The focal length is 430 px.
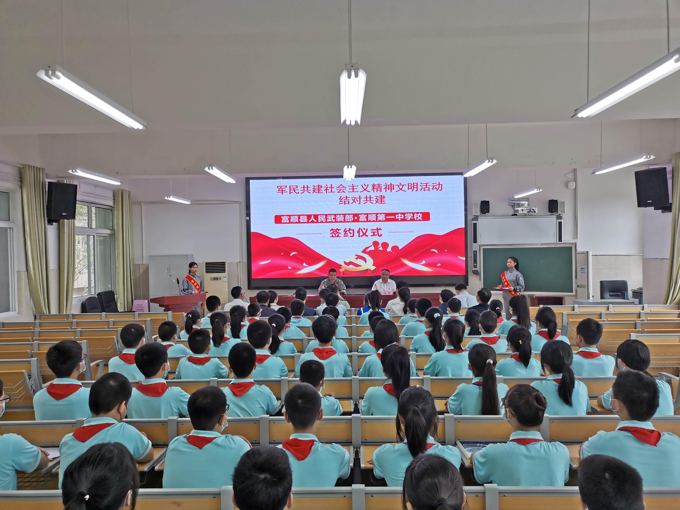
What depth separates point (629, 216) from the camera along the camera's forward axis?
1012 centimetres

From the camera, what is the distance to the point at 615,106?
5.18m

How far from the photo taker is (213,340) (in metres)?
4.10

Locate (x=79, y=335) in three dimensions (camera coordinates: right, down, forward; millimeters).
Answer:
(-2867, 883, 4707)

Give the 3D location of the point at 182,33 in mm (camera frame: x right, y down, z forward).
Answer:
(-1894, -2655, 5129)

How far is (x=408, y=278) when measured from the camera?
10.4 m

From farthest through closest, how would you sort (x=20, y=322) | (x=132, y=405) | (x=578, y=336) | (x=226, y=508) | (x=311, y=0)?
1. (x=20, y=322)
2. (x=311, y=0)
3. (x=578, y=336)
4. (x=132, y=405)
5. (x=226, y=508)

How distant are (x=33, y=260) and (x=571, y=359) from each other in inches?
331

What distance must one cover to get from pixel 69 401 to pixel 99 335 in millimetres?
2385

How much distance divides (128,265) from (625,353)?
33.9 ft

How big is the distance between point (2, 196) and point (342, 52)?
6.34 meters

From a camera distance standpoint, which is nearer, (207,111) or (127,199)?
(207,111)

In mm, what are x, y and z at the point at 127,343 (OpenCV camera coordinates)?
(-1749, 732, 3521)

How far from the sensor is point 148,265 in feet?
35.5

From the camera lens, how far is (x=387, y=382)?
269 centimetres

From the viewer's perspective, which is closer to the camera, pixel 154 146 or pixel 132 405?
pixel 132 405

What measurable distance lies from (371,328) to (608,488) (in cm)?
352

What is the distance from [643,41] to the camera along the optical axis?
495 cm

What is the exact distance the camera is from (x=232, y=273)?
421 inches

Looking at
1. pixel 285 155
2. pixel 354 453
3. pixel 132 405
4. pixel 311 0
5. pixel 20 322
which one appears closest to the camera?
pixel 354 453

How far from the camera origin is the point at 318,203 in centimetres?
1026

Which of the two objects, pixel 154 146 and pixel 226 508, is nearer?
pixel 226 508

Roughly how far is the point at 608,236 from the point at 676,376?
7499 mm
